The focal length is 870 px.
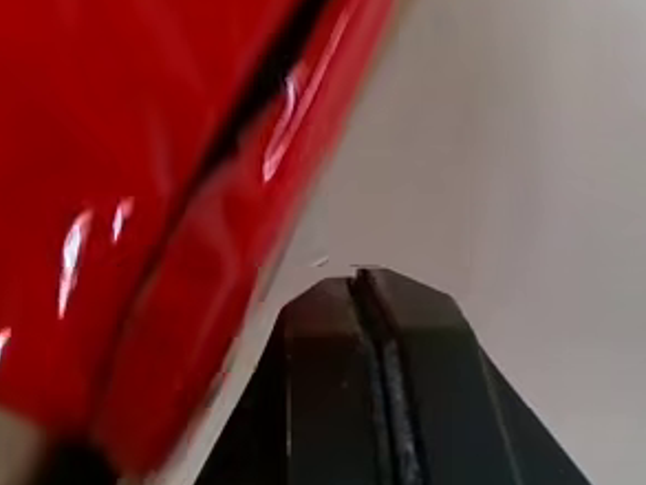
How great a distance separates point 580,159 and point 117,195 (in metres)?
0.09

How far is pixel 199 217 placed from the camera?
0.221ft

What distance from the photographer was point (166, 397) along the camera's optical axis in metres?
0.07

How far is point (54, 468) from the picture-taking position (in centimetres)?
6.5

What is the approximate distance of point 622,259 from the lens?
128mm

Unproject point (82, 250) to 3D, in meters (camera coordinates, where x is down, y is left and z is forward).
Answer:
(0.001, 0.018, 0.065)

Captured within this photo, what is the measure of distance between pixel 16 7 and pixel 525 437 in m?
0.05

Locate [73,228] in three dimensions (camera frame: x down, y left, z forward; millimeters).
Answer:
(-1, 19, 66)

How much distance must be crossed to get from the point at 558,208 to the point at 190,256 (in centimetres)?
7.8

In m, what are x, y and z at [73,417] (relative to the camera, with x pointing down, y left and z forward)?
(0.013, 0.018, 0.064)

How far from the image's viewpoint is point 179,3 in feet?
0.23

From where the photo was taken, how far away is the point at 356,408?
2.61 inches

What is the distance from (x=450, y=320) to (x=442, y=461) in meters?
0.01

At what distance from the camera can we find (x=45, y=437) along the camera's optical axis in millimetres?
64

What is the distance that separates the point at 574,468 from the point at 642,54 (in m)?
0.09

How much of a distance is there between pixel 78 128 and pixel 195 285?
15mm

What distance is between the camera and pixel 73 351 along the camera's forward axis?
0.06 metres

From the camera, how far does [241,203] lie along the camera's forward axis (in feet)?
0.22
